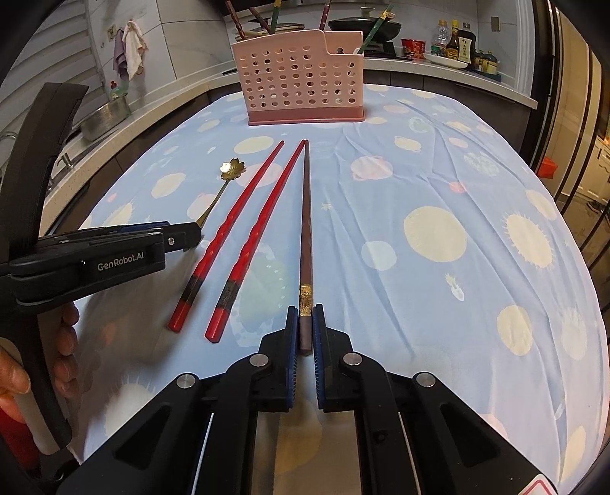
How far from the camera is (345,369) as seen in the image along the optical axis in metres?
0.072

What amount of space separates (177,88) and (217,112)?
1.806ft

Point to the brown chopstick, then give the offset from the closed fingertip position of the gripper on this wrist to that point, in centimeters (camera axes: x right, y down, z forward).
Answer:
(306, 229), offset (-0.1, -5.6, 3.7)

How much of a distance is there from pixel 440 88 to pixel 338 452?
94.6 centimetres

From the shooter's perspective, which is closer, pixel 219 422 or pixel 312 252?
pixel 219 422

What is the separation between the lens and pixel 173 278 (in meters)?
0.155

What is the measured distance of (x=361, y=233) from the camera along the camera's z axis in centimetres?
16.1

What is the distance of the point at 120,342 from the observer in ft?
0.406

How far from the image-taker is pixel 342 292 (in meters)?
0.135

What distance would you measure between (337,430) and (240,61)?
411mm

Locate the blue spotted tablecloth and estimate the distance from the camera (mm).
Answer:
[437, 236], 152 mm

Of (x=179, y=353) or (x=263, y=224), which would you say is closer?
(x=179, y=353)

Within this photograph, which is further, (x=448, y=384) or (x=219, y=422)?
(x=448, y=384)

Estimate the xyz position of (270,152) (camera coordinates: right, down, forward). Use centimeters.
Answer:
(-4.2, -11.9, 25.3)

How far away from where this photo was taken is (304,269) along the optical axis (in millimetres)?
145

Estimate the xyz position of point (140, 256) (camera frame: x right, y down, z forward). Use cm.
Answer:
(-7.5, 0.0, 8.9)

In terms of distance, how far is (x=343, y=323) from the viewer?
123 mm

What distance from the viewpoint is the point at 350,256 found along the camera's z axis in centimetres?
15.0

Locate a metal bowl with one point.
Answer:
(105, 117)

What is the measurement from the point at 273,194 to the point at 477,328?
0.185 m
